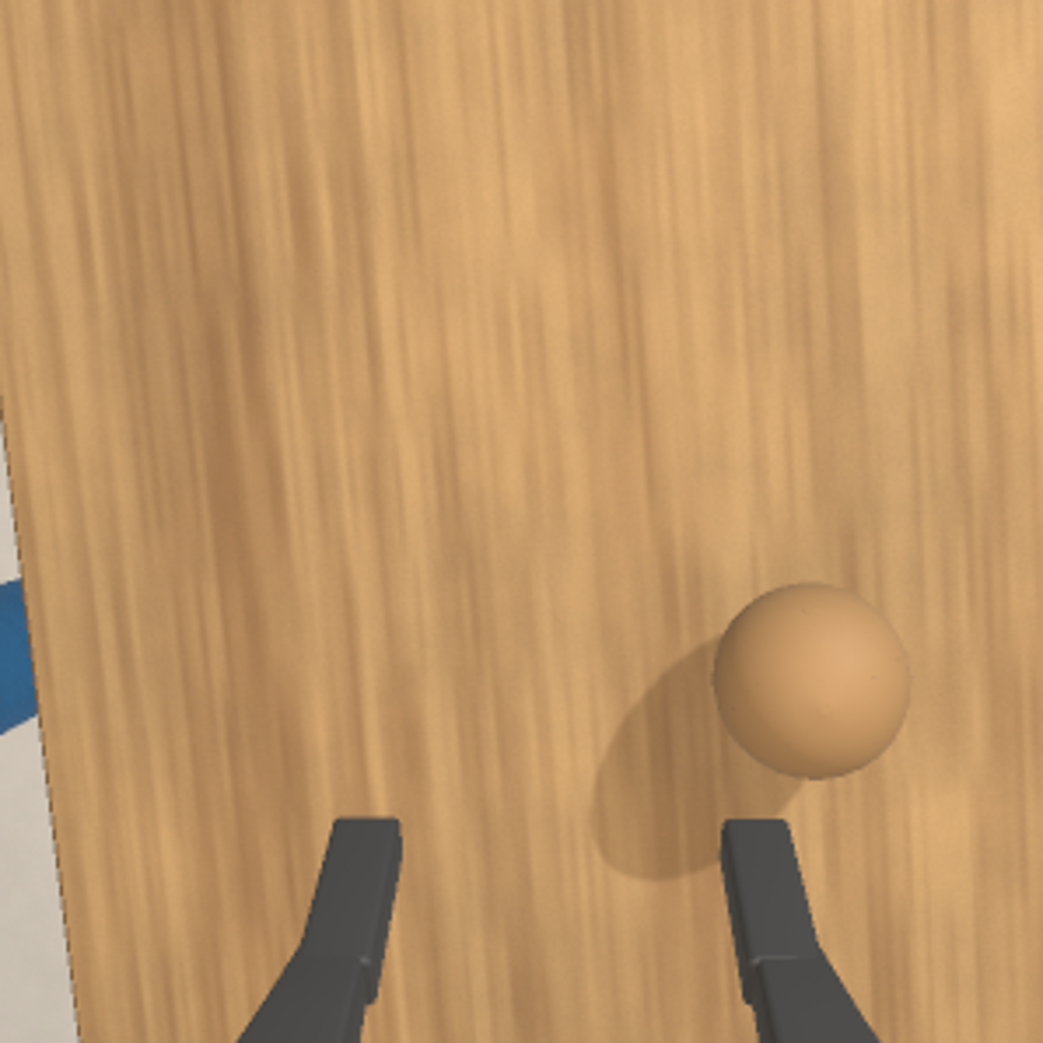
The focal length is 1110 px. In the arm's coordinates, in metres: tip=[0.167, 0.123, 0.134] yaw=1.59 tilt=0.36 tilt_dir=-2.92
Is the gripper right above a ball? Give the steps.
Ball: at (813, 680)
Spot straight below the gripper: (598, 646)
Gap right in the picture ≈ 0.045 m
Gap up in the picture ≈ 0.004 m
Picture right, in the arm's axes = (cos(yaw), sin(yaw)) = (cos(1.59), sin(1.59)) = (-0.019, 1.000)
Picture up, in the arm's axes = (-sin(yaw), cos(yaw)) = (-1.000, -0.019)
Move = gap right × picture right + gap up × picture up = 0.045 × (-0.019, 1.000) + 0.004 × (-1.000, -0.019) = (-0.005, 0.045) m
Goal = tip + move = (0.167, 0.123) + (-0.005, 0.045) = (0.162, 0.168) m
Distance to move = √((-0.005)² + 0.045²) = 0.045 m
Lined up (within 0.02 m)? 0.045 ≥ 0.02, so no
